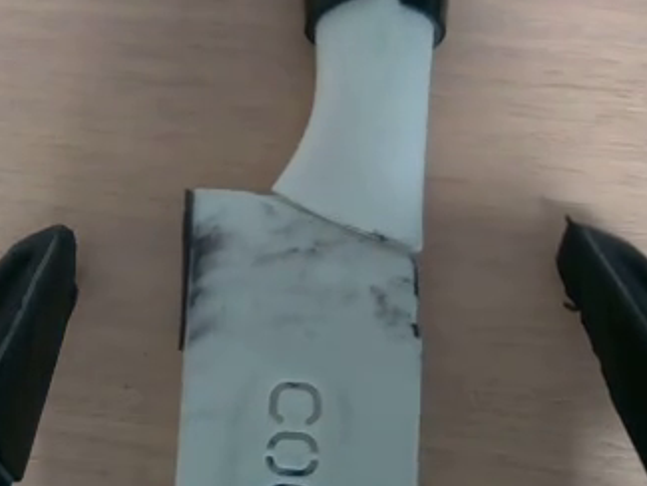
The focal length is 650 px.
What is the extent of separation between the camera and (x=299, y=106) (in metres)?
0.142

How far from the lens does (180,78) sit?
0.469 ft

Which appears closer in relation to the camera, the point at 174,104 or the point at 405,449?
the point at 405,449

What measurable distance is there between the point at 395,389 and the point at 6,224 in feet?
0.282

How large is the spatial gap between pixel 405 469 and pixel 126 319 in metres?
0.061

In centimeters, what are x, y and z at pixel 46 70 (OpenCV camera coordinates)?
(-6.2, -3.8, 14.2)

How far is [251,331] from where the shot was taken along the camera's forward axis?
11.1 cm

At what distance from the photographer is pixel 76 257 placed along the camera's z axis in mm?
130

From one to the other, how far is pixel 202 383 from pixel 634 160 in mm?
102

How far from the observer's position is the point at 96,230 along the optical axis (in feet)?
0.434

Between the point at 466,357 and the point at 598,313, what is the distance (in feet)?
0.085

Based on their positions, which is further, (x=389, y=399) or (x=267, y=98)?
(x=267, y=98)

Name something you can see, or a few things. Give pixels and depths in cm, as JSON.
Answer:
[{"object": "knife", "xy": [307, 373], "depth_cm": 10.9}]

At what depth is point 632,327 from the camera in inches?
4.11

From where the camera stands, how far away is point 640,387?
10.1 centimetres

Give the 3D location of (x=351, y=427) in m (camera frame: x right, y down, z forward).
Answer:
(0.004, 0.031, 0.108)

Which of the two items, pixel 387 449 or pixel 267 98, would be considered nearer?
pixel 387 449

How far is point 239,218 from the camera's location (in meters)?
0.117
